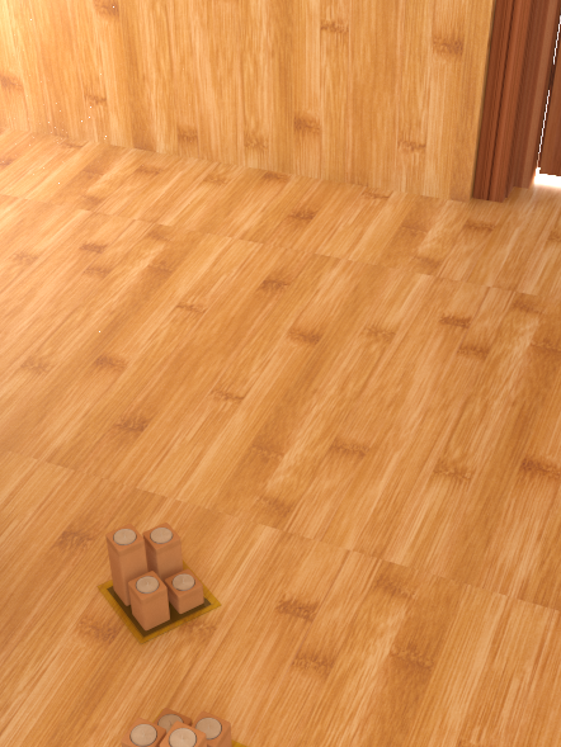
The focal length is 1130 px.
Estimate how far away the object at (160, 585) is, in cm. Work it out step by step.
Edge pixels: (119, 527), (177, 623)
Physical size: about 16.8 cm
Size in the image = sqrt((177 - 119)^2 + (623 - 527)^2) = 112 px
Depth = focal length * physical size / size in the image = 1130 * 16.8 / 112 = 169.5 cm
